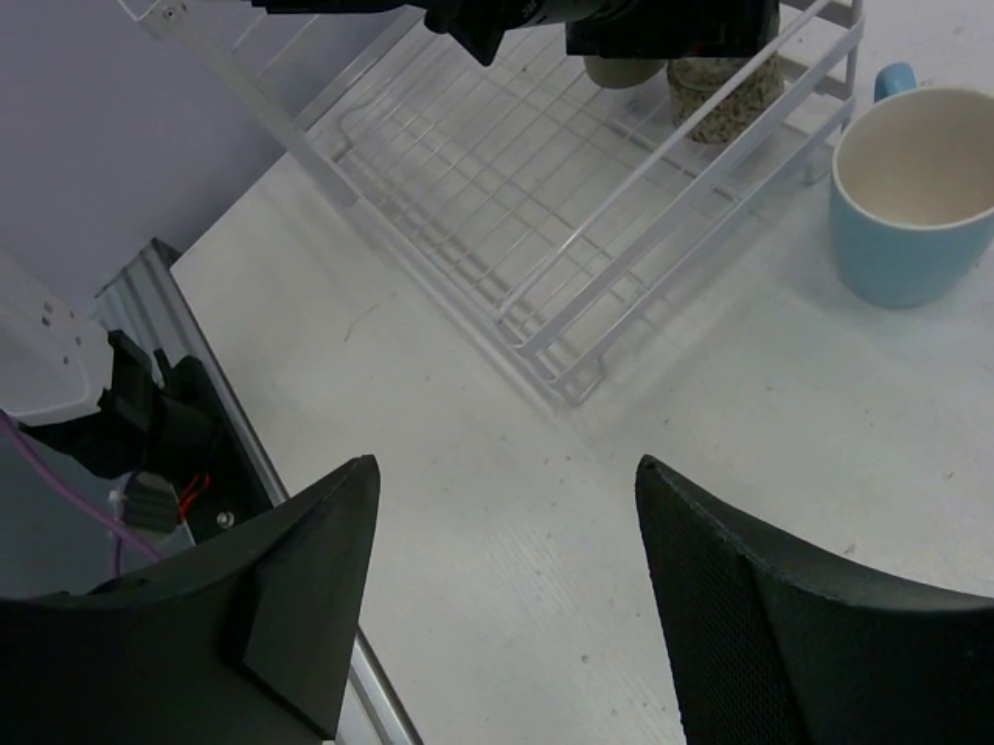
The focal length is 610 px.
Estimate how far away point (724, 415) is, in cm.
38.0
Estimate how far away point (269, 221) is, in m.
0.633
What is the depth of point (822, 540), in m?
0.335
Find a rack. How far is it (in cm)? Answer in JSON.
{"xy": [544, 197], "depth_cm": 50.1}
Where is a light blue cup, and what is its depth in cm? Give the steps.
Position in the image: (912, 166)
Opposite edges: (912, 70), (912, 306)
Size in the image = 306 - 70 = 236 px
Physical size ~ 12.5 cm
Depth = focal length * physical size / size in the image = 610 * 12.5 / 236 = 32.3 cm
